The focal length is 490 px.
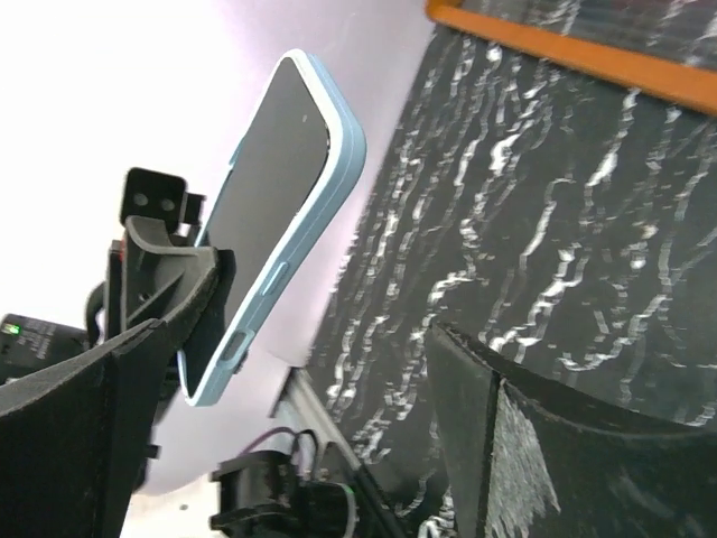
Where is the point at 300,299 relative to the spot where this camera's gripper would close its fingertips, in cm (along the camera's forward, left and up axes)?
(60.3, 7.1, -2.9)

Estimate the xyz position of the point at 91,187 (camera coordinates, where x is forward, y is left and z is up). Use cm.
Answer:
(60.4, 34.8, 10.6)

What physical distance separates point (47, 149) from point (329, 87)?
0.570 m

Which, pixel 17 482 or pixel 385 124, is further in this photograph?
pixel 385 124

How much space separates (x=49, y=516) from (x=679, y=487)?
0.089 m

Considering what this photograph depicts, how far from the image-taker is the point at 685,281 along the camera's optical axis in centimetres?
30.3

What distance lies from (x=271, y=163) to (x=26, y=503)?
13.3cm

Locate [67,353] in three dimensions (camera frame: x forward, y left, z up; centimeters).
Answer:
(29.0, 18.3, -5.3)

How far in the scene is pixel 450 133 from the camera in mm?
579

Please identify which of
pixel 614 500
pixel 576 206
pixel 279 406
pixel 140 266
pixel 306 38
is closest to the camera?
pixel 614 500

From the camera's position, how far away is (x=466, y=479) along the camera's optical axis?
107mm

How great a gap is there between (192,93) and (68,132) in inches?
6.38

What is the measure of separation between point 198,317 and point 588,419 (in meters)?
0.177

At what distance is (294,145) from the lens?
0.164 m

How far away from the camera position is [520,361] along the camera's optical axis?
39.0 centimetres

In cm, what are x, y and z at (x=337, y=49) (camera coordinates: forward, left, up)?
(68.4, 3.1, 30.8)

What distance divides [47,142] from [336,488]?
21.06 inches

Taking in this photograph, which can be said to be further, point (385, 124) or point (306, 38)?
point (385, 124)

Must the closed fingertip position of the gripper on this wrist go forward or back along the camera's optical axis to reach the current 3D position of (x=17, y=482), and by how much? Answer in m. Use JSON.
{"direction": "back", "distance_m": 0.081}

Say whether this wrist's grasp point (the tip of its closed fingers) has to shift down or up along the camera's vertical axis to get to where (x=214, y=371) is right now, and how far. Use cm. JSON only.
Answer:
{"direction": "down", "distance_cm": 2.3}

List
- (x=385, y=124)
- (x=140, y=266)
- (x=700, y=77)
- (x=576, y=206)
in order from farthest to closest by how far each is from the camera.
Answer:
1. (x=385, y=124)
2. (x=576, y=206)
3. (x=700, y=77)
4. (x=140, y=266)

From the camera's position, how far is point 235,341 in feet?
0.615

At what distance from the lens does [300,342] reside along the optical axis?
76.8 centimetres

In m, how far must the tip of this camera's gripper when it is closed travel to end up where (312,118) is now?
0.068

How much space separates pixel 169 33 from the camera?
59.8 centimetres

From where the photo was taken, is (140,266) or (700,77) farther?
(700,77)

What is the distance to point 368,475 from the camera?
520mm
